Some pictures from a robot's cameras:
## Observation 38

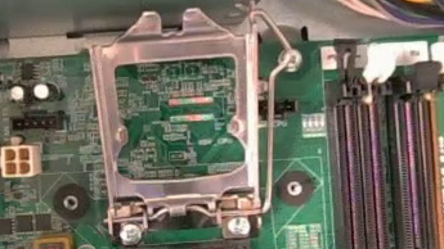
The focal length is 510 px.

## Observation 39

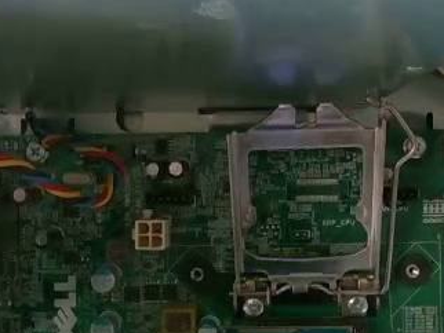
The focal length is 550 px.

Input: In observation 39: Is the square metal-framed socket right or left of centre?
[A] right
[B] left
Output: [A] right
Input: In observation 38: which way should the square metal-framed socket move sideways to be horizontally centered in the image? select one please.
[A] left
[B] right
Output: [B] right
